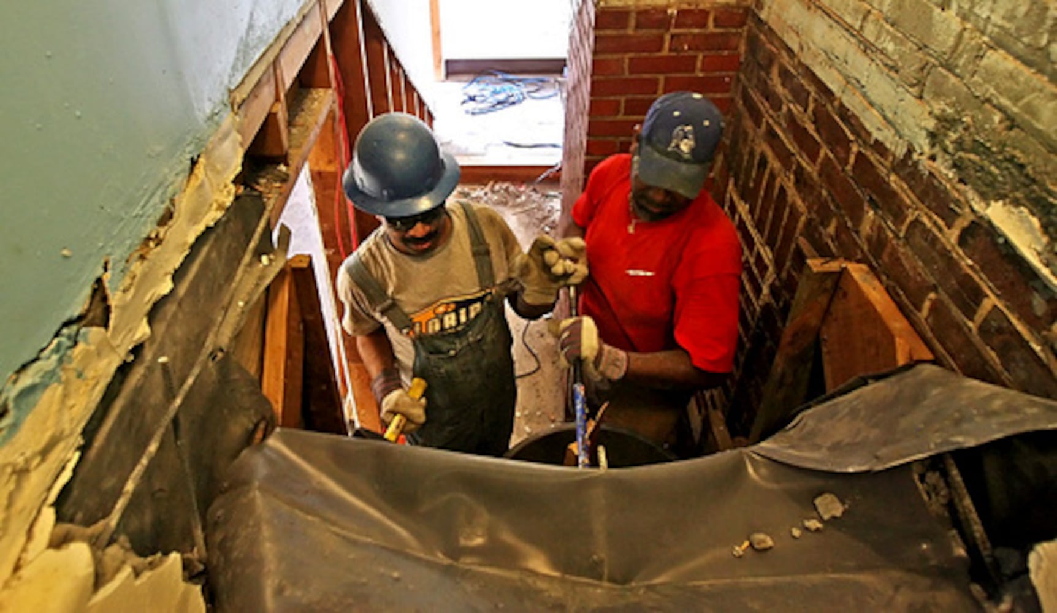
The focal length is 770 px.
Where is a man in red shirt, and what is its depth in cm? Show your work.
Position in the image: (655, 273)
Endpoints: (643, 434), (674, 92)
Size in pixels = √((674 - 643)² + (434 - 92)²) = 343 px
True size ≈ 85.9 cm
Distance from the camera = focal length × true size / size in pixels = 770 × 85.9 / 343 = 192.8 cm
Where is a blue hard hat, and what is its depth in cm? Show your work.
Position in the image: (398, 168)
Endpoints: (349, 165), (459, 171)
Size in pixels = √((459 - 349)² + (171 - 165)²) = 110 px
True size ≈ 23.9 cm
Distance from the camera = focal length × true size / size in pixels = 770 × 23.9 / 110 = 167.3 cm
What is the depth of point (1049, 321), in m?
1.181
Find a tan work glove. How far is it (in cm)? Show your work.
Position in the image: (550, 268)
Endpoints: (521, 287), (585, 244)
Size in pixels = √((585 - 521)² + (287 - 244)²) = 77 px
True size ≈ 19.8 cm
Distance from the camera = focal length × true size / size in pixels = 770 × 19.8 / 77 = 198.0 cm
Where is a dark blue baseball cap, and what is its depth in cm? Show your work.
Position in the image: (679, 141)
Endpoints: (667, 189), (693, 92)
Size in pixels = √((693 - 667)² + (189 - 92)²) = 100 px
True size ≈ 23.3 cm
Distance from the camera = focal length × true size / size in pixels = 770 × 23.3 / 100 = 179.4 cm
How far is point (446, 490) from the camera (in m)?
1.193
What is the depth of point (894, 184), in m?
1.535
